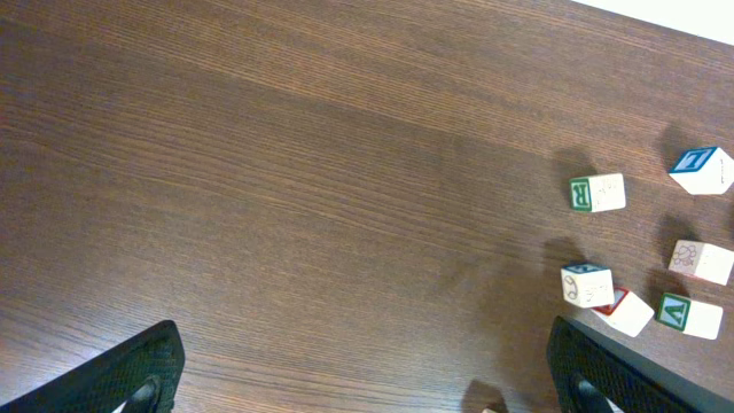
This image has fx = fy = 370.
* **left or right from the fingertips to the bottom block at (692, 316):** Right
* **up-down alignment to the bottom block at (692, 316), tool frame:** 15.9 cm down
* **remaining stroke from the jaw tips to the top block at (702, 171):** 23.5 cm
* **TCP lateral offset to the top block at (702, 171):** 29.4 cm to the right
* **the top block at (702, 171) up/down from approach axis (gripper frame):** 4.2 cm down
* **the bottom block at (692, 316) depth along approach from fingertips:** 18.2 cm
